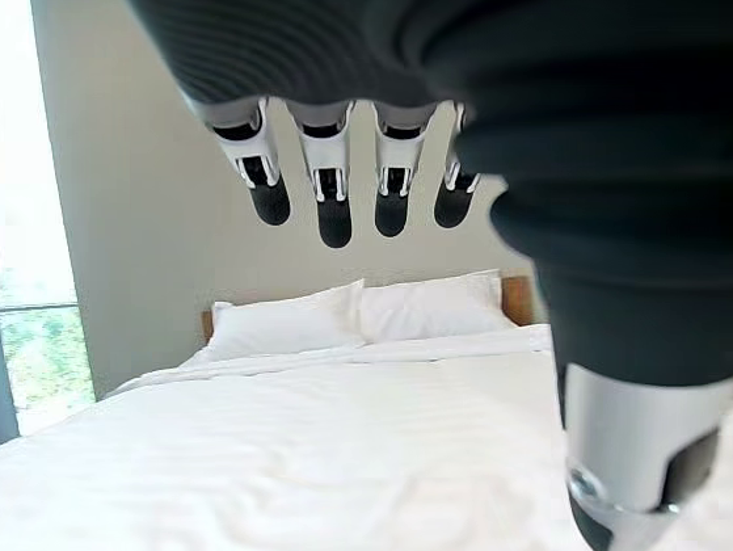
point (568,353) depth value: 7 centimetres
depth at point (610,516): 8 centimetres
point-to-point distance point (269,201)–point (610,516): 16 centimetres
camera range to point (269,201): 18 centimetres
